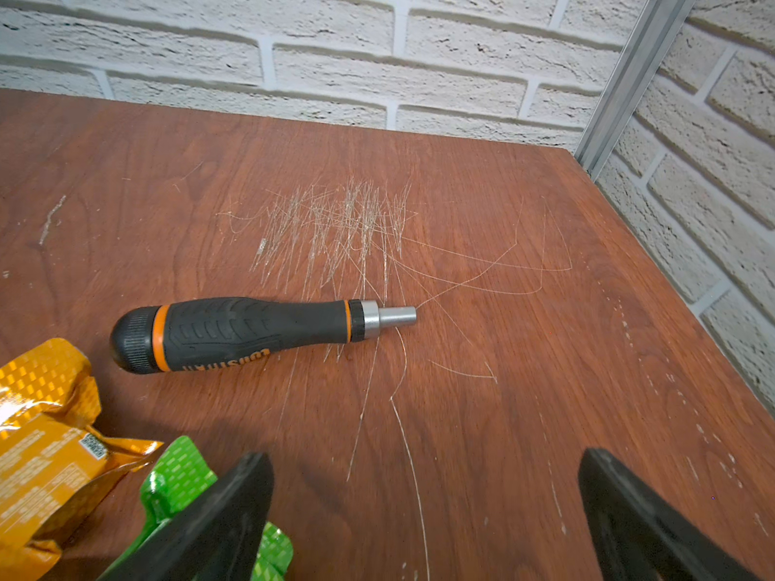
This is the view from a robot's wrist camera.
Q: Would a 3 centimetres advance of the TCP along its approach vector fall short of the green packet at (180, 478)?
A: nope
Q: how much left or right till im lined up with the green packet at (180, 478)
Give it in cm. A rough figure will do.
A: left 10
Q: Teleop check: in the wrist view, should I jog up or down to line up with the green packet at (180, 478), and how far? Give it in cm. A rough figure will do.
A: down 3
